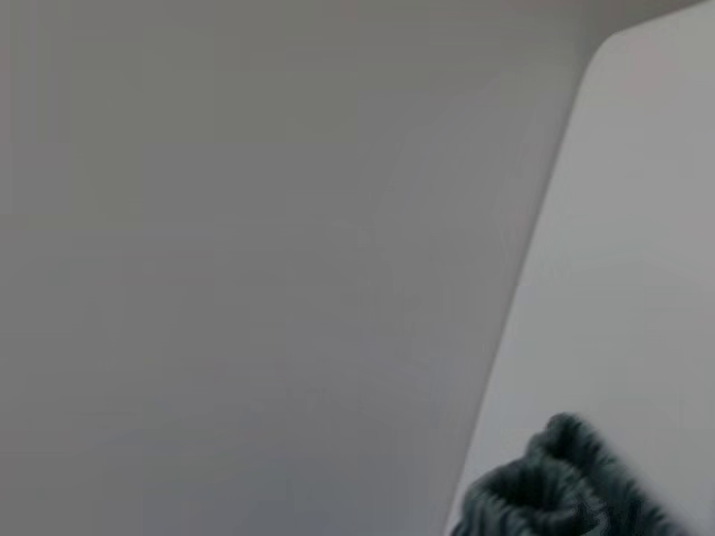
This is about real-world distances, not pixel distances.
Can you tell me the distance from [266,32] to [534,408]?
0.27 metres

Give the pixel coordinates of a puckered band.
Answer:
(549, 490)

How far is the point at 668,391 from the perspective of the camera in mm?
295

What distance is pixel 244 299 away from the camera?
42.7 cm

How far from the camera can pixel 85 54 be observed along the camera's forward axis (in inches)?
14.75

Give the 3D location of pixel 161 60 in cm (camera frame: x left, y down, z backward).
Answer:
(11.5, -11.8, -38.6)

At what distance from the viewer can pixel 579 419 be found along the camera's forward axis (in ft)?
1.15

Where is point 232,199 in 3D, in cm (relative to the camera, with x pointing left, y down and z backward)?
(8.1, -4.3, -41.3)

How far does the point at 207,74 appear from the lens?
1.296ft

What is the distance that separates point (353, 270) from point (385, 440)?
124mm

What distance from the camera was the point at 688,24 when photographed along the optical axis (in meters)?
0.35

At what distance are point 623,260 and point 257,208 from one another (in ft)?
0.70

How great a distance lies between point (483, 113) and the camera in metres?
0.44

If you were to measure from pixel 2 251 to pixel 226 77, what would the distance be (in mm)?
160

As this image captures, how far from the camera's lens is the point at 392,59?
1.376ft
